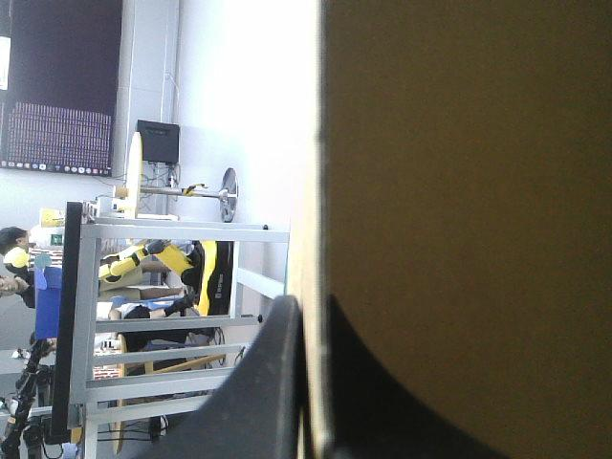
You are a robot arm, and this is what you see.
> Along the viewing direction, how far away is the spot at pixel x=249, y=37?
138.6 inches
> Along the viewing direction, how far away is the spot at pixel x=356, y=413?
2.7 inches
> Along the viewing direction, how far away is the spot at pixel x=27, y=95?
185.2 inches
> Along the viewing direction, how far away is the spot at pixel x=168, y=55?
209.5 inches
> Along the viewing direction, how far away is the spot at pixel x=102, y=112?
197.0 inches
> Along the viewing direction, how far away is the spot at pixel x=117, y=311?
138.7 inches
